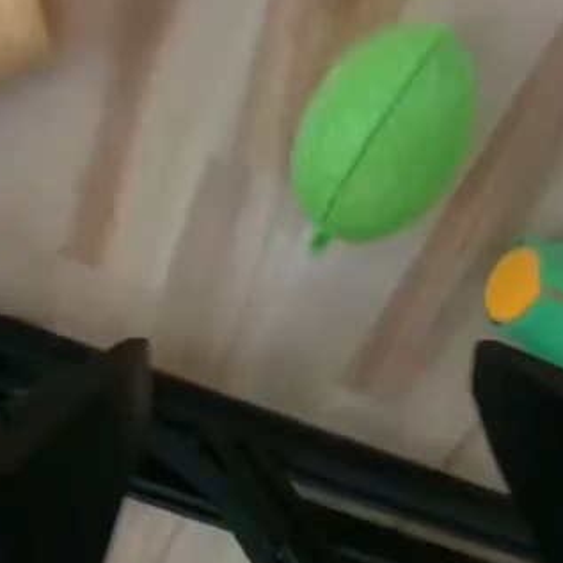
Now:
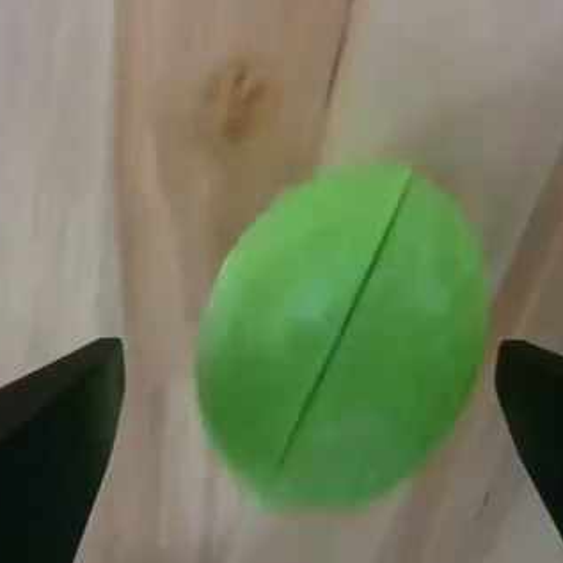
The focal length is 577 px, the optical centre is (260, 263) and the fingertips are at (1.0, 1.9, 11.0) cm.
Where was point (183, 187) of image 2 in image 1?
[305, 32]
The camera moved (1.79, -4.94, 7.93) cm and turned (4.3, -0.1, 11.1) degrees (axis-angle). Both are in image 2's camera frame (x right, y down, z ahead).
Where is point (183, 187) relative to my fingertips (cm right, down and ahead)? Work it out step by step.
In image 1: (305, 32)
Lens distortion: small
Corrected for the turn = (305, 32) rotated by (-4.3, 0.1, -11.1) degrees = (265, 76)
Parallax in y = 76 - 187 = -111 px
Pixels from centre = 76 - 263 = -187 px
Depth = (focal length · move down - pixels from centre · move ahead) / parallax = (577 · (-4.94) - (-187) · 7.93) / (-111) = (-2850.38 - (-1482.91)) / (-111) = -1367.47 / (-111) = 12.3 cm
Right of the camera = (x - centre x) · depth / focal length = (183 - 260) · 12.3 / 577 = -1.6 cm
Down from the camera = (y - centre y) · depth / focal length = (187 - 263) · 12.3 / 577 = -1.6 cm
Offset = (right, down, depth) - fingertips = (-1.6, -1.6, 12.3) - (1.0, 1.9, 11.0) = (-2.6, -3.5, 1.3) cm
Between the fingers? no
